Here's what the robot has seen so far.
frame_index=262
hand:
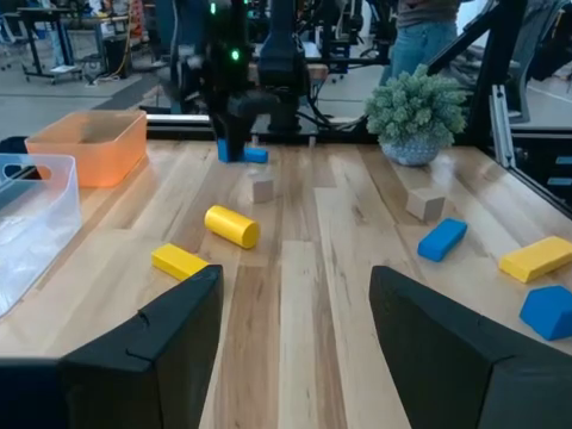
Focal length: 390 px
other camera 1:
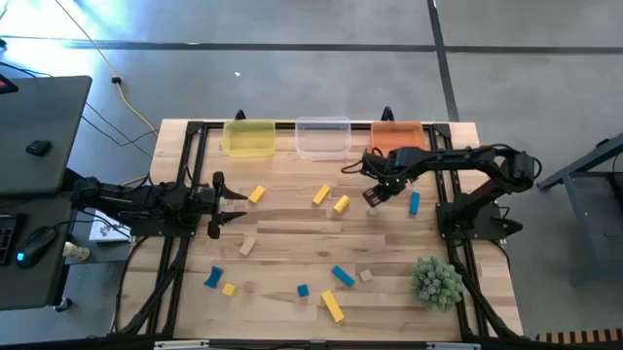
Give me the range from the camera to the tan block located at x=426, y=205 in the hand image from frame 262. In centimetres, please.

47.6 centimetres

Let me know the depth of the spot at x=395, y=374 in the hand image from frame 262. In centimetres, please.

9.2 centimetres

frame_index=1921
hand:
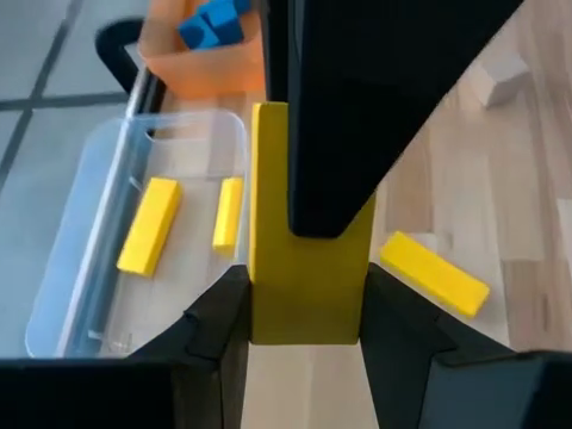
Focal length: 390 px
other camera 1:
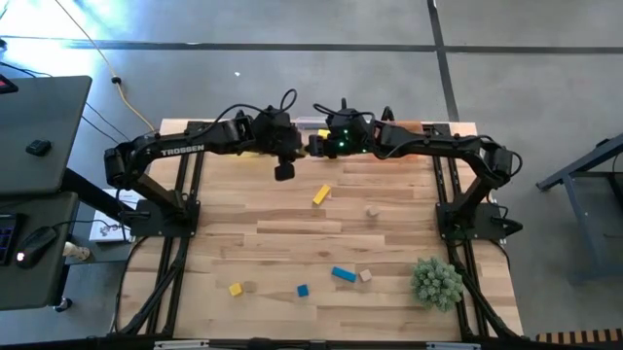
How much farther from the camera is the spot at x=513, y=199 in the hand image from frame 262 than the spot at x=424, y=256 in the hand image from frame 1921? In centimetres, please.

25.1 centimetres

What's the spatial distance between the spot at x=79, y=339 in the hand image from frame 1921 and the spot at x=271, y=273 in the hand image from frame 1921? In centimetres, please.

28.1 centimetres

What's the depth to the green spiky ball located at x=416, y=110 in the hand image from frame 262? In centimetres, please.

57.9 centimetres

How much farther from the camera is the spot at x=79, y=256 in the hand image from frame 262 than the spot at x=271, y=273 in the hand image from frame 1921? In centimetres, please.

30.0 centimetres

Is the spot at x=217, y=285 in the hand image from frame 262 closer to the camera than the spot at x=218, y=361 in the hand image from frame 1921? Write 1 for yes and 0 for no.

0

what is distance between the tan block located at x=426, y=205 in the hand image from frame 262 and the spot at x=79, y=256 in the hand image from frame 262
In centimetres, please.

39.9 centimetres

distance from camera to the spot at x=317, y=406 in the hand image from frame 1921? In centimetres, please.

27.5 centimetres

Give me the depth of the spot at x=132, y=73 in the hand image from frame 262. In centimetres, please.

488.2 centimetres

